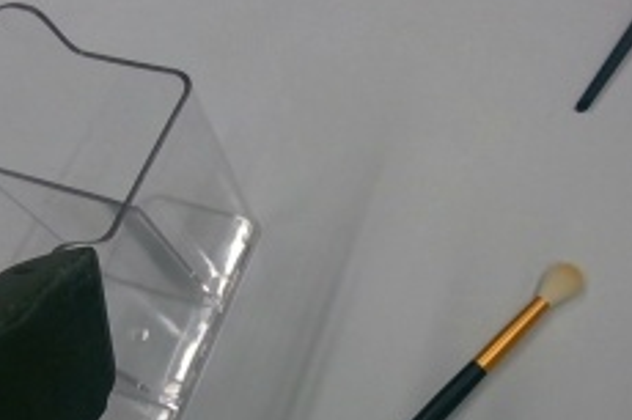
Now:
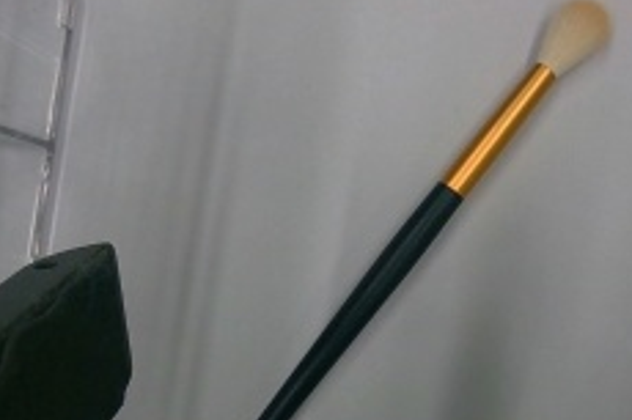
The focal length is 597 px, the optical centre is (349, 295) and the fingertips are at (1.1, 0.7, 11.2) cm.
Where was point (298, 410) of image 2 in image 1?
out of view
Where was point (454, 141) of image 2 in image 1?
[483, 337]
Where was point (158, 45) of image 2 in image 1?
[300, 260]
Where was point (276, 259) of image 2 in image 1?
[356, 398]
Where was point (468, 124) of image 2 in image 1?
[494, 328]
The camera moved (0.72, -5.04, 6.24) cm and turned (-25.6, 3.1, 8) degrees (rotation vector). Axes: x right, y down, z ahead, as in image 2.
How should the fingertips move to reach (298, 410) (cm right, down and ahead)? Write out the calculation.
Match in image 1: out of view, so can't triangulate
Estimated depth ~ 15.2 cm
Right of the camera = (x - centre x) * depth / focal length = (298 - 349) * 15.2 / 597 = -1.3 cm
Down from the camera = (y - centre y) * depth / focal length = (410 - 295) * 15.2 / 597 = 2.9 cm
Offset = (right, down, depth) - fingertips = (-1.3, 2.9, 15.2) - (1.1, 0.7, 11.2) = (-2.4, 2.2, 4.0) cm
Is that point where the fingertips would close? no
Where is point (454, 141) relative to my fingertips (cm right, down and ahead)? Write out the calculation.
Match in image 1: (483, 337)
Lens distortion: small
Without the rotation = (483, 337) rotated by (25.6, -3.1, -8) degrees = (443, 42)
Parallax in y = 42 - 141 = -99 px
Pixels from centre = 42 - 295 = -253 px
Depth = (focal length * move down - pixels from centre * move ahead) / parallax = (597 * (-5.04) - (-253) * 6.24) / (-99) = (-3008.88 - (-1578.72)) / (-99) = -1430.16 / (-99) = 14.4 cm
Right of the camera = (x - centre x) * depth / focal length = (454 - 349) * 14.4 / 597 = 2.5 cm
Down from the camera = (y - centre y) * depth / focal length = (141 - 295) * 14.4 / 597 = -3.7 cm
Offset = (right, down, depth) - fingertips = (2.5, -3.7, 14.4) - (1.1, 0.7, 11.2) = (1.4, -4.4, 3.2) cm
Is that point where the fingertips would close? no
